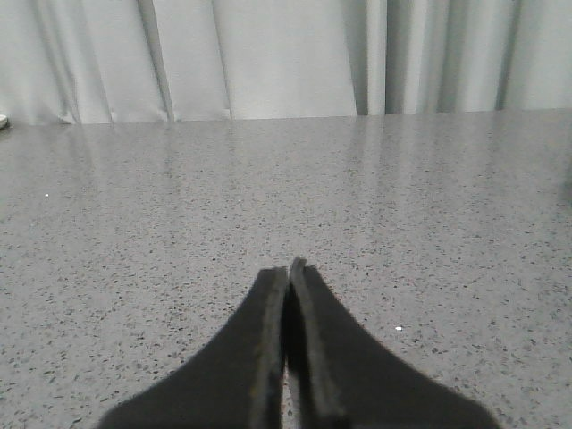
Answer this for the image: the spot at pixel (x=535, y=39) closer to the camera than the spot at pixel (x=126, y=222)? (Y/N) N
Which has the larger depth value, the spot at pixel (x=458, y=34) or the spot at pixel (x=344, y=225)? the spot at pixel (x=458, y=34)
Compute the depth of the spot at pixel (x=66, y=310) in camera coordinates. A rough figure will do. approximately 254 millimetres
Give me the range from the camera to the spot at pixel (x=255, y=239). A rough figure will do. approximately 325 millimetres
Range to the spot at pixel (x=508, y=25)? A rough figure will do. approximately 658 millimetres
How much is the distance from the spot at pixel (x=255, y=239) to the spot at pixel (x=535, y=39)? A rough figure will do. approximately 589 millimetres
